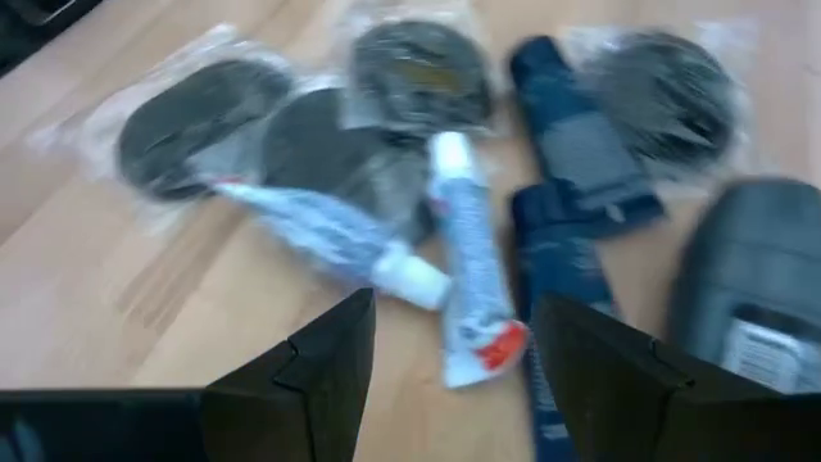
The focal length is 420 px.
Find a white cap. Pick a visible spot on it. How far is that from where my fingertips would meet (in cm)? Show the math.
Where the fingertips would meet: at (452, 307), depth ≈ 10.9 cm
White cap: at (406, 276), depth ≈ 15.8 cm
Forward = object depth − fingertip depth = 15.8 − 10.9 = 4.9 cm
Right of the fingertips ≈ -1.3 cm
Down from the fingertips ≈ -0.3 cm
Distance = √(forward² + right² + down²) = √(4.9² + (-1.3)² + (-0.3)²) = 5.1 cm
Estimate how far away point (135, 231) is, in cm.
19.0
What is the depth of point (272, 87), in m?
0.231
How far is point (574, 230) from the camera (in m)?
0.164
